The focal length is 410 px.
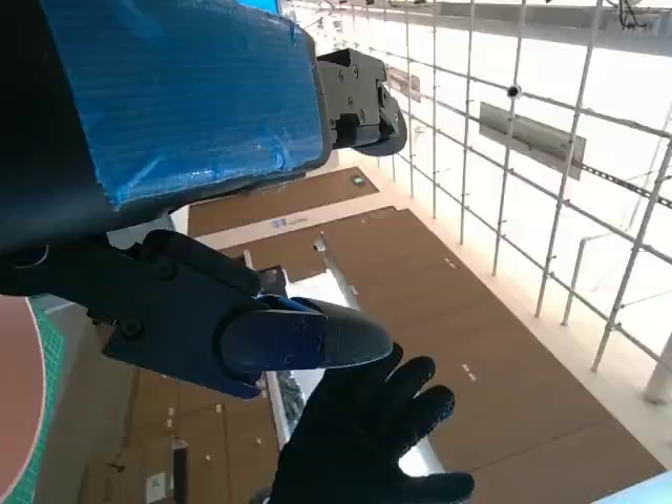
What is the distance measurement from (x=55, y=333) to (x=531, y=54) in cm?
315.7

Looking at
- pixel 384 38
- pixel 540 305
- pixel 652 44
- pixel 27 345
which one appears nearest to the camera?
pixel 27 345

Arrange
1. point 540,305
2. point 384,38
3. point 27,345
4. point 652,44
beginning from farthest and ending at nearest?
1. point 384,38
2. point 540,305
3. point 652,44
4. point 27,345

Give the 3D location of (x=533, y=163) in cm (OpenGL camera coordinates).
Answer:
(147.2, 67.5, -302.5)

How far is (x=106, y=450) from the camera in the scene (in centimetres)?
225.1

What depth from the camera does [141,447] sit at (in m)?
2.31

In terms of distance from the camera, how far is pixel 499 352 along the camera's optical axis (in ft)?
8.37

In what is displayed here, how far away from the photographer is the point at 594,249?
2.73m

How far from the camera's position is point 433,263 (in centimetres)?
338.1

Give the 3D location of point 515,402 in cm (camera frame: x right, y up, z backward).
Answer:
(99.3, -81.6, -225.3)

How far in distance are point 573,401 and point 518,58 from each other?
7.330 ft

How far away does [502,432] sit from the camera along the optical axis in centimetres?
211.9

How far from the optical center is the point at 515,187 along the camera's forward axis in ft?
10.88

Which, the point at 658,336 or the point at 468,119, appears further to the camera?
the point at 468,119

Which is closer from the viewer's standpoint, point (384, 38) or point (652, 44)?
point (652, 44)

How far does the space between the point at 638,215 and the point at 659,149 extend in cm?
39.8

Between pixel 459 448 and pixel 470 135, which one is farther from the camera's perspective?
pixel 470 135

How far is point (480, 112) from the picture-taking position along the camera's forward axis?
3.35 meters

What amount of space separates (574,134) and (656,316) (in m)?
1.21

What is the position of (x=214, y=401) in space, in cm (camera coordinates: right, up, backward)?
(-76.0, -93.1, -259.8)

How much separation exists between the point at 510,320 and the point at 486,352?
349mm

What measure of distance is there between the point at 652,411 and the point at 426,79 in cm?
322.5

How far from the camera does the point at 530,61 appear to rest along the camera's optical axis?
2782 mm
